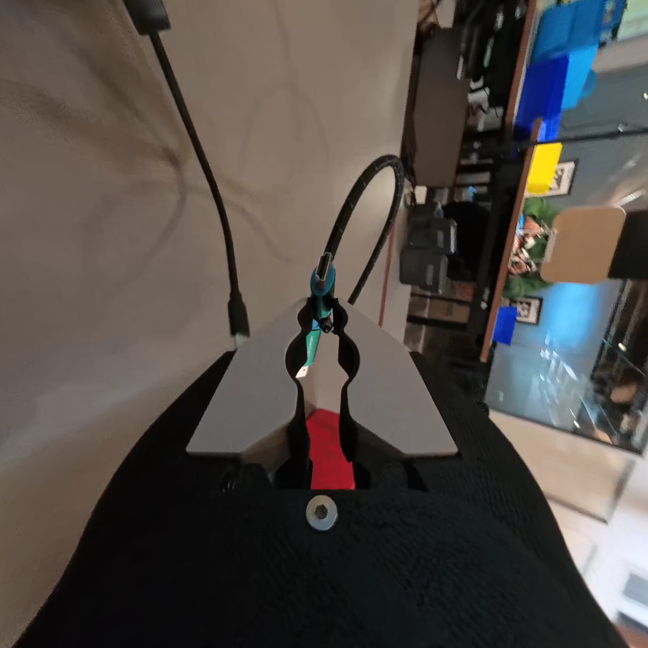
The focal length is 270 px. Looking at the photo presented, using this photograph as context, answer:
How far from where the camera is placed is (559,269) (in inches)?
51.93

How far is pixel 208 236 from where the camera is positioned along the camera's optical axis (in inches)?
7.89

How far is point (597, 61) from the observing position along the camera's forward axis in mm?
2556

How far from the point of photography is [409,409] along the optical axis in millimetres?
75

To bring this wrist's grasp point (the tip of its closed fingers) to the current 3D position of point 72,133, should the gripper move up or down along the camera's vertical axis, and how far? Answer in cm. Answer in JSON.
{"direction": "up", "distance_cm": 7.9}

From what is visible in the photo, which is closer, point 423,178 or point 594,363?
point 423,178

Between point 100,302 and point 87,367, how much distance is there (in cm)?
3.7

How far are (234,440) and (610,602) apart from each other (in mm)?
5732

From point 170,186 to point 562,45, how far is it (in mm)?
2219

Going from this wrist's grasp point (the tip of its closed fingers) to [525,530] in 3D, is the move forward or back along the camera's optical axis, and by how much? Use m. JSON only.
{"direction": "back", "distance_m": 0.102}

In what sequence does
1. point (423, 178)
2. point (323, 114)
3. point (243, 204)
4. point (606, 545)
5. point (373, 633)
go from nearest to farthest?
point (373, 633) → point (243, 204) → point (323, 114) → point (423, 178) → point (606, 545)

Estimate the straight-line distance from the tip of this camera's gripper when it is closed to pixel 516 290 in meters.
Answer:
2.251

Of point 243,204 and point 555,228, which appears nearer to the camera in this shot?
point 243,204

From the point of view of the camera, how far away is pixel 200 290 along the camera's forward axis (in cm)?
20.4

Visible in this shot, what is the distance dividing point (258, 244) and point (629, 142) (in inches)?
164.22

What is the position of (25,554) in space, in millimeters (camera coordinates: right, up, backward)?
(-163, -125, -148)

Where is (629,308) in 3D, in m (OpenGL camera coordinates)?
(3.123, 0.161, -2.781)

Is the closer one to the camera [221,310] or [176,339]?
[176,339]

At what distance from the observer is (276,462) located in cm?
7.2

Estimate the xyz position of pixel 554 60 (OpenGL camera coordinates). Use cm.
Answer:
(109.3, 125.1, -129.2)

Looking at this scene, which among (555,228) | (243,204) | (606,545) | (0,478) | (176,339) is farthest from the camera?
(606,545)

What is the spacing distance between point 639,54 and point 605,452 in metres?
3.920

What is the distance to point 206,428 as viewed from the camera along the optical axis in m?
0.070

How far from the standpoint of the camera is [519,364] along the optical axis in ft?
11.122

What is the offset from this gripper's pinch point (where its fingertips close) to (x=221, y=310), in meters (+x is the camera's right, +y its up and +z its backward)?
(-0.083, -0.002, -0.069)

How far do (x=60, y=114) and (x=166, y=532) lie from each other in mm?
184

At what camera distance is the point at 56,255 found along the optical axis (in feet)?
0.445
